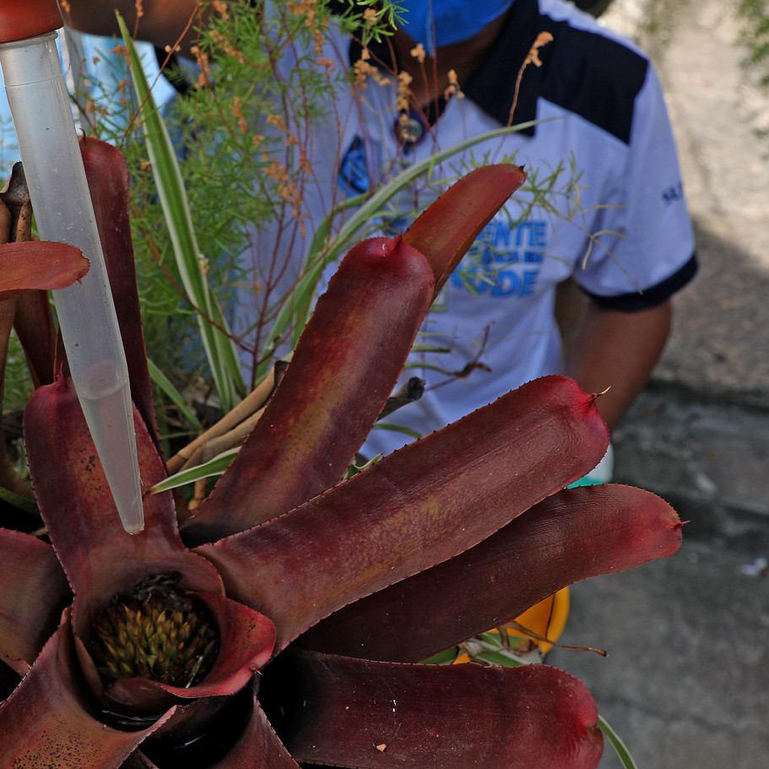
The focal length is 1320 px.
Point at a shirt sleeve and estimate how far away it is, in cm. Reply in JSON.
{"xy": [641, 219], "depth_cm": 121.2}
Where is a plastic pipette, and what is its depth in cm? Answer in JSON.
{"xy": [21, 23], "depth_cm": 48.9}
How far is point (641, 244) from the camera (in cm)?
122.1
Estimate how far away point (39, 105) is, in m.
0.50
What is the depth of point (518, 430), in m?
0.59
